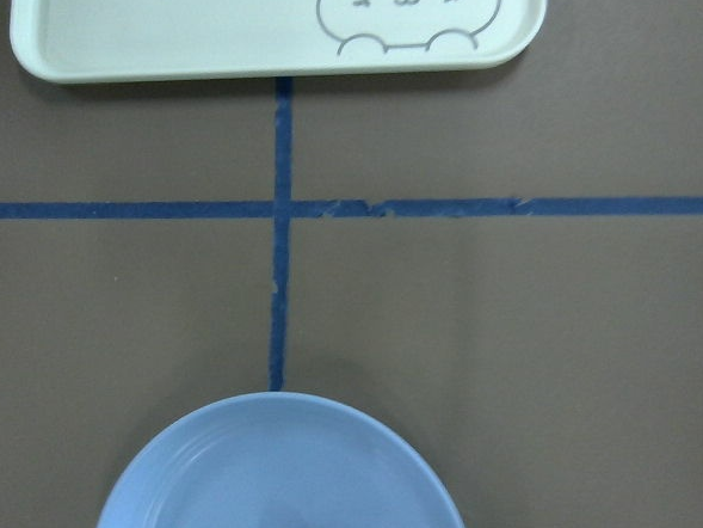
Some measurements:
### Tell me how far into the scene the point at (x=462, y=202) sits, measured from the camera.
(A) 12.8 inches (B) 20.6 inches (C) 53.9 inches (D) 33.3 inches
(A)

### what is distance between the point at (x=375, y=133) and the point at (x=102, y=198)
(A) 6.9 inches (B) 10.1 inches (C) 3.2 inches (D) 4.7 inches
(A)

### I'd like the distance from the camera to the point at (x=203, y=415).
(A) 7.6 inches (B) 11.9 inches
(B)

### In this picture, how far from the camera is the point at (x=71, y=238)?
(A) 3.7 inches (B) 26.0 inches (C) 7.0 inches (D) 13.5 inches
(D)

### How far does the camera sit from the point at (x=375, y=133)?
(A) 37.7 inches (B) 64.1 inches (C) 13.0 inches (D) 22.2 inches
(C)

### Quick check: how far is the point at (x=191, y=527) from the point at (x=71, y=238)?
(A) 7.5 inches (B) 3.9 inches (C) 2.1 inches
(A)

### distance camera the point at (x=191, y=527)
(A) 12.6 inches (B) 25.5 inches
(A)

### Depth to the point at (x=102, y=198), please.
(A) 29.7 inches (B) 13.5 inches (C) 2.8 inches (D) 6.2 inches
(B)

